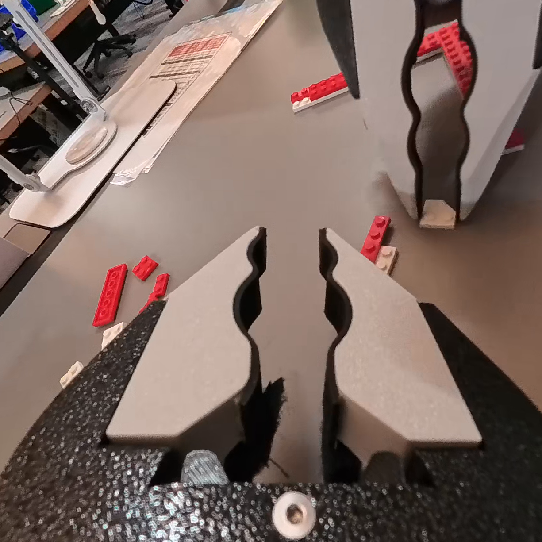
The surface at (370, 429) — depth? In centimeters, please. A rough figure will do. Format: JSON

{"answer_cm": 7}

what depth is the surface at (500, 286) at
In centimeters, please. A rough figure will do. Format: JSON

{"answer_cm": 14}

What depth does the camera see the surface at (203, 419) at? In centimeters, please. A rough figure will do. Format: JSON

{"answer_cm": 7}

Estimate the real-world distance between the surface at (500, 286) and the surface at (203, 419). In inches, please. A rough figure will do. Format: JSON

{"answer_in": 5}

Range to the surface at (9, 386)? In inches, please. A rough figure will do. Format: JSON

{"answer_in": 11}

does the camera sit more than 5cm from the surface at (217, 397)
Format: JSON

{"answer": true}

